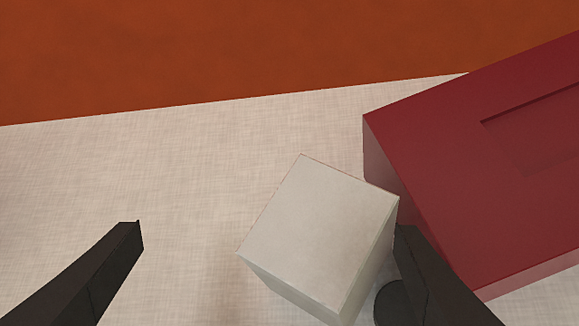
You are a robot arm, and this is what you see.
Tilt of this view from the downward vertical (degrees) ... 32
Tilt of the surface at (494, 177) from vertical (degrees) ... 90
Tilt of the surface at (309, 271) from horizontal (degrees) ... 0
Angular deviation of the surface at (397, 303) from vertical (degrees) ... 90
